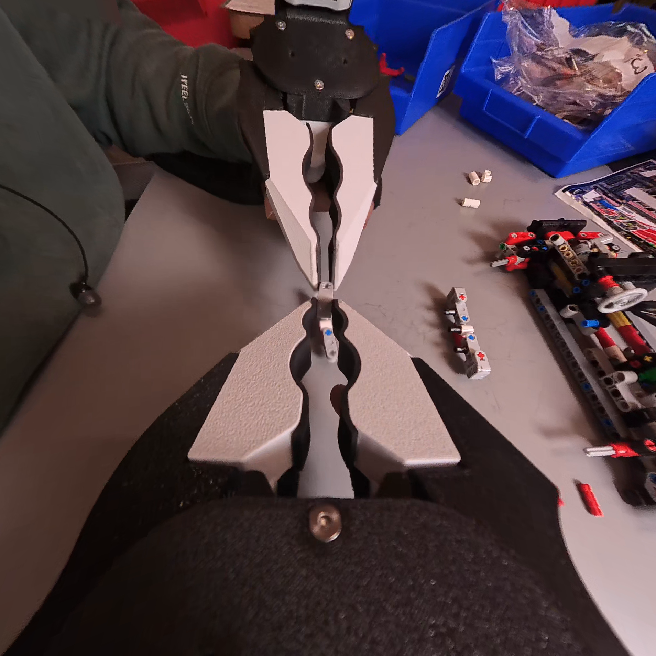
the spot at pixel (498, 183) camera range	32.8 cm
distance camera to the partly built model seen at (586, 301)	20.3 cm
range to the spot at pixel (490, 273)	25.1 cm
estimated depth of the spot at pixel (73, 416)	17.0 cm
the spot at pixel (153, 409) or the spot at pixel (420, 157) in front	the spot at pixel (153, 409)
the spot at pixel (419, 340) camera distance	21.0 cm
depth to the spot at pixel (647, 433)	16.3 cm
